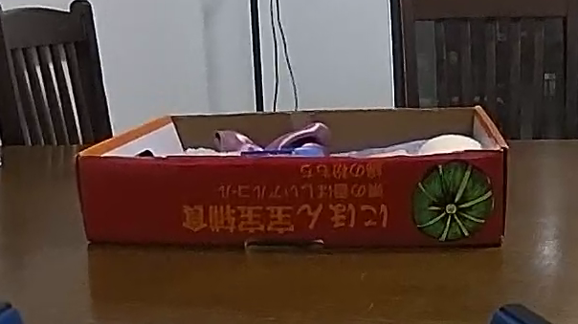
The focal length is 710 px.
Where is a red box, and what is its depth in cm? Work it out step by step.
Location: (292, 193)
Endpoints: (76, 185), (508, 177)
Size in pixels = √((508 − 76)² + (185 − 177)²) = 432 px
Actual size ≈ 32.6 cm
Distance = focal length × actual size ÷ size in pixels = 710 × 32.6 ÷ 432 = 53.6 cm
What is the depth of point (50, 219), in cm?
63.3
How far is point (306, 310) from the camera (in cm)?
40.7
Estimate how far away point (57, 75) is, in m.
1.354
